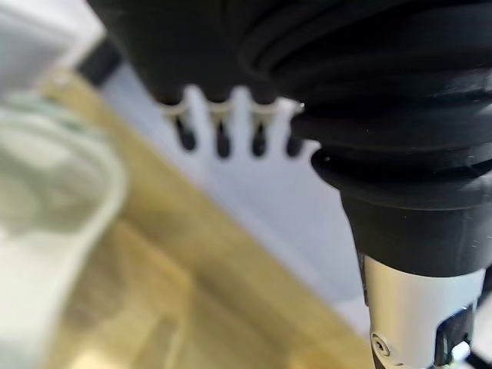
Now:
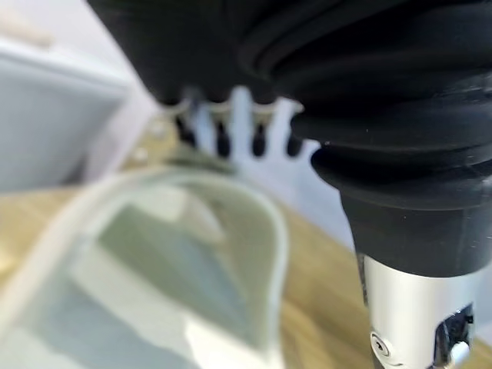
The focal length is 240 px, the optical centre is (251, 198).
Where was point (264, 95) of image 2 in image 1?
on the gripper
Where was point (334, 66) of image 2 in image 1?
on the gripper
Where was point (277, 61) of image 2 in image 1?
on the gripper
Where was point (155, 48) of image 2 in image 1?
on the gripper
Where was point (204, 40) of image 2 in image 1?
on the gripper
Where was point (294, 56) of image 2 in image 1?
on the gripper
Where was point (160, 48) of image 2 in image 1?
on the gripper
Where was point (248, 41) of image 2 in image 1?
on the gripper
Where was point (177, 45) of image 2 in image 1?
on the gripper
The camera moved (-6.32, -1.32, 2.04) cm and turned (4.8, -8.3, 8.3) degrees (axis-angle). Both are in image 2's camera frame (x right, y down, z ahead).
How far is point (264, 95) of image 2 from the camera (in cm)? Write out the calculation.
Match in image 1: it moves with the camera, so can't triangulate
Estimated depth ≈ 11.5 cm
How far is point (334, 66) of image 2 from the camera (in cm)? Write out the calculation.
Match in image 1: it moves with the camera, so can't triangulate
Estimated depth ≈ 6.1 cm
